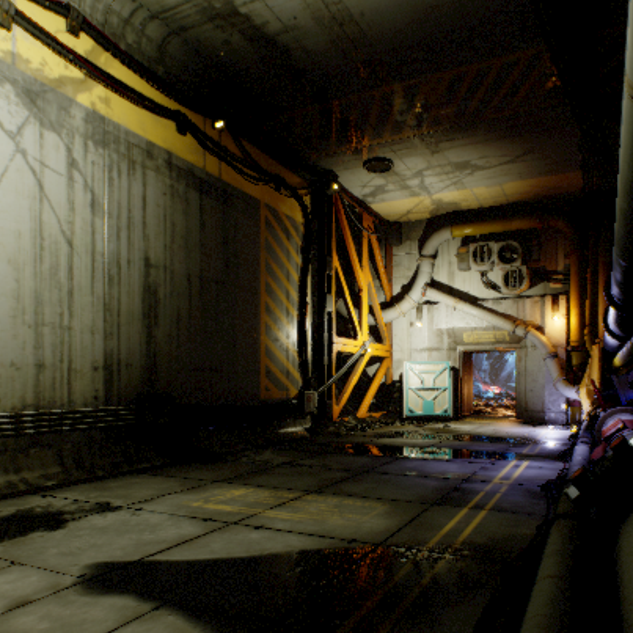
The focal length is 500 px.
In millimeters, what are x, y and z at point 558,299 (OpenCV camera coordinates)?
(7695, -512, 15439)

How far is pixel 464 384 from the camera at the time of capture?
58.4 ft

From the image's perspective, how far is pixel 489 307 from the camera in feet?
54.0

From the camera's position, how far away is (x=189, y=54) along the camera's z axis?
32.2 ft

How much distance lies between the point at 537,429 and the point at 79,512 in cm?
1185

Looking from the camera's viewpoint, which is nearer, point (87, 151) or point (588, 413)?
point (87, 151)

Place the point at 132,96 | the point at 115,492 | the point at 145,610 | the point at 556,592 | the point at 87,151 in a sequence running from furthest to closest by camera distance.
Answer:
the point at 132,96
the point at 87,151
the point at 115,492
the point at 145,610
the point at 556,592

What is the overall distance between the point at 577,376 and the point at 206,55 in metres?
12.6

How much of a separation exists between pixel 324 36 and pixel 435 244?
30.7 ft

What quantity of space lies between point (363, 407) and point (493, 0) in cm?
1111

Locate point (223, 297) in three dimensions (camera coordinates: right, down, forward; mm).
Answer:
(-1801, -313, 10441)

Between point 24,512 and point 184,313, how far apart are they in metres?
4.75

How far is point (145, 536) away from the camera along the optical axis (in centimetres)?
429

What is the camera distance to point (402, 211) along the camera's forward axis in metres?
17.6

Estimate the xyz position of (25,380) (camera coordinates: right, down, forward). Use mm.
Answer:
(-3760, 892, 6912)

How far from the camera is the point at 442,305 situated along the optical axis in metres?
17.3

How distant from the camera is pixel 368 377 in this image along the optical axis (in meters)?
18.6

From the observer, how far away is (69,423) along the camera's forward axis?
7.31 metres

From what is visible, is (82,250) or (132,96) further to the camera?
(132,96)

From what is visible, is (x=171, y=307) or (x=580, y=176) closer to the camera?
(x=171, y=307)

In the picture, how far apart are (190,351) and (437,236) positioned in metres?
10.7

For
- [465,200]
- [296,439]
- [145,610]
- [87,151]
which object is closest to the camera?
[145,610]

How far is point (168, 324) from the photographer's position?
29.9ft
